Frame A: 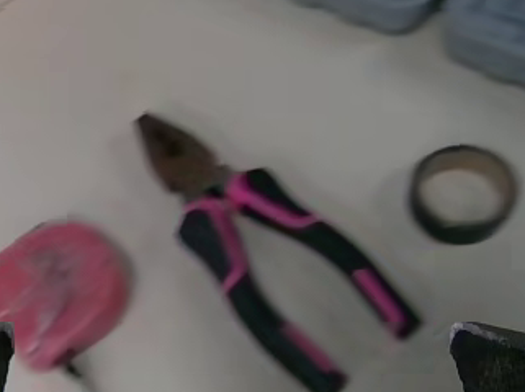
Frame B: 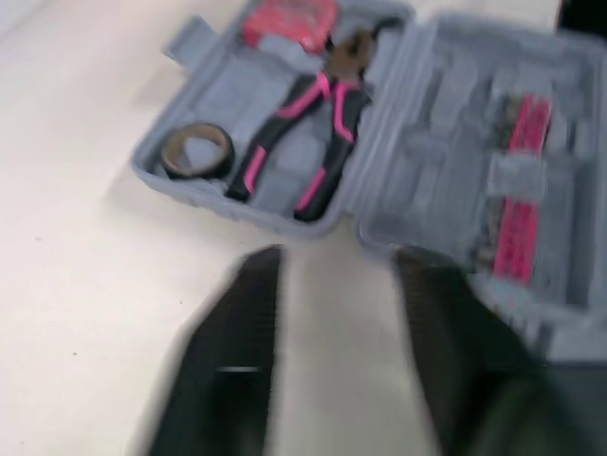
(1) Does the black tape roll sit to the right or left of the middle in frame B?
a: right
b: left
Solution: b
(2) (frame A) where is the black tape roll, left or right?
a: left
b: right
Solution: b
